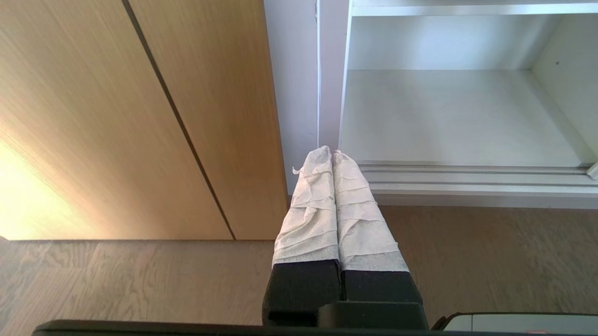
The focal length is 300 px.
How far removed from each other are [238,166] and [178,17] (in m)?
0.296

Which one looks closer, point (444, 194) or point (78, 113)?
point (78, 113)

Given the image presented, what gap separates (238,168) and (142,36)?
28.8 cm

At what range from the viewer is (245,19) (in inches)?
14.92

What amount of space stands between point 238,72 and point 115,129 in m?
0.259

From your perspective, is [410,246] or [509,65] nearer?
[410,246]

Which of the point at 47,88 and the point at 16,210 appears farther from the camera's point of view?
the point at 16,210

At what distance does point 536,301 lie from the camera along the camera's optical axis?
0.776m

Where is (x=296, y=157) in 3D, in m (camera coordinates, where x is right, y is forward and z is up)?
(-0.009, 0.772, 0.039)

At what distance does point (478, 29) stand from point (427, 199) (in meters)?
0.702

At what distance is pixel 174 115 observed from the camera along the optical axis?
50.0 centimetres

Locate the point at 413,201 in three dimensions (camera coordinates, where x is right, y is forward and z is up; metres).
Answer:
(0.351, 0.947, -0.091)

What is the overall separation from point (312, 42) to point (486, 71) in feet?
3.452

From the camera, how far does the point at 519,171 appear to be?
3.052ft

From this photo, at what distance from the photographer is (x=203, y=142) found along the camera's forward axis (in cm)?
55.4

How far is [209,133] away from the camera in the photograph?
53.5 cm

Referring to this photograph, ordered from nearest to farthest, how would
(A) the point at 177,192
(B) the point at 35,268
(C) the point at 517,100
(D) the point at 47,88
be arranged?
1. (D) the point at 47,88
2. (A) the point at 177,192
3. (B) the point at 35,268
4. (C) the point at 517,100

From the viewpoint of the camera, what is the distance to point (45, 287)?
0.835 meters

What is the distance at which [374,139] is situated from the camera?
40.52 inches

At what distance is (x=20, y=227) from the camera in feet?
2.754

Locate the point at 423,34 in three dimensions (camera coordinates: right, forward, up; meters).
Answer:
(0.467, 1.150, 0.524)

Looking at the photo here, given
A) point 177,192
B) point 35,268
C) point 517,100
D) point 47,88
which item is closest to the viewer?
point 47,88

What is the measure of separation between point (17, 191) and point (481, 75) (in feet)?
5.081
